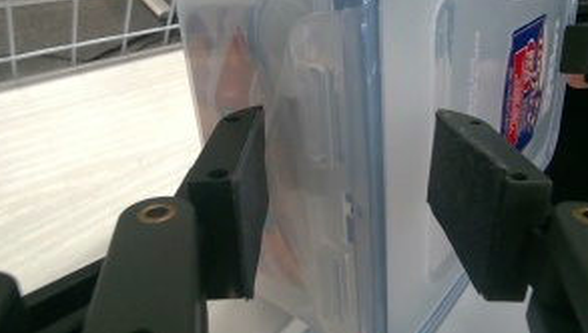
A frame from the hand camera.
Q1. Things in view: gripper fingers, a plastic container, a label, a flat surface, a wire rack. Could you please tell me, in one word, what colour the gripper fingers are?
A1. Black

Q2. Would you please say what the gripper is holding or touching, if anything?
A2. The gripper does not appear to be holding anything firmly, though a clear plastic container is between its open fingers.

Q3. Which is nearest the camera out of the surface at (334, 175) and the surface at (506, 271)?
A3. surface at (506, 271)

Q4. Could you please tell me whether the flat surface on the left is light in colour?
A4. Yes, the flat surface on the left is light in colour.

